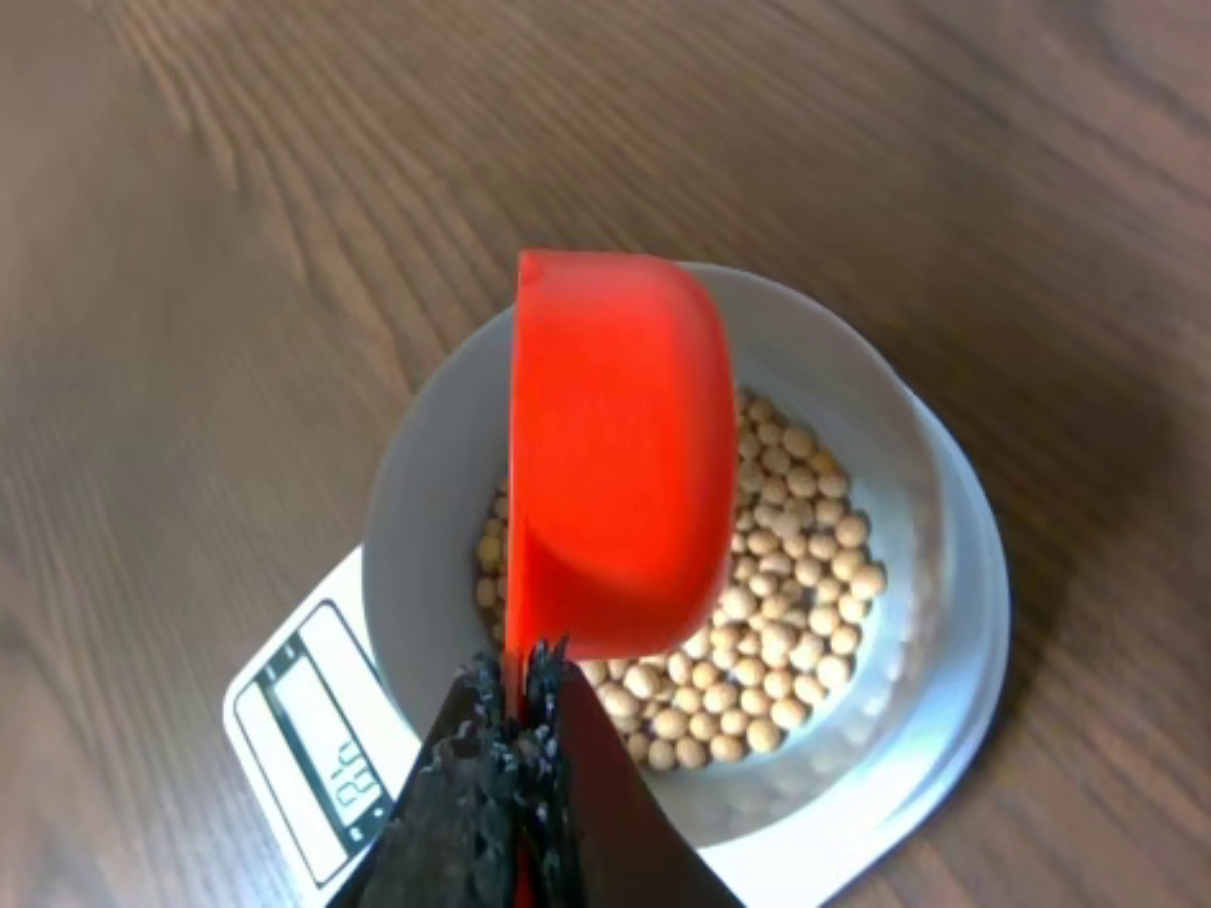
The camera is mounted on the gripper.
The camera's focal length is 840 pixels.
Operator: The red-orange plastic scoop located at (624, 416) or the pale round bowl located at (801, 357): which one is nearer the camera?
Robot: the red-orange plastic scoop
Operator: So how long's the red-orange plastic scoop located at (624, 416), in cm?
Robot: around 5.6cm
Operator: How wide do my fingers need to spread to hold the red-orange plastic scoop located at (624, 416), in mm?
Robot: around 30mm
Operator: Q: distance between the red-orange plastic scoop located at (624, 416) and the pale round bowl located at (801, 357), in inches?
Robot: around 3.2in
